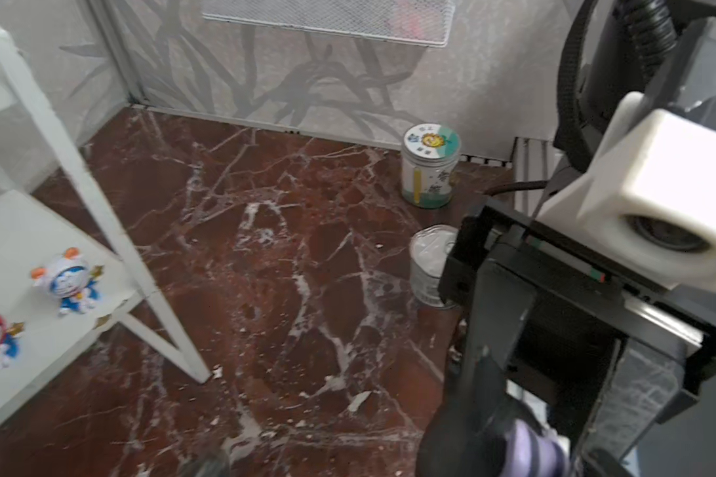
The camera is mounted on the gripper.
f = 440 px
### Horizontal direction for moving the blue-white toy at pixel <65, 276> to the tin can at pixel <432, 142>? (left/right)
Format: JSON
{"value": "right"}

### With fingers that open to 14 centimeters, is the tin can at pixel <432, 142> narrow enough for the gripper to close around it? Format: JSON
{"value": true}

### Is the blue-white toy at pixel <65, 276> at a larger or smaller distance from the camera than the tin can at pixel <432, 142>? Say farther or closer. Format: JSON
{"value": "closer"}

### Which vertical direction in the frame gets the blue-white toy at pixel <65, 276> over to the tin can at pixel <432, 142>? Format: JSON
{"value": "up"}

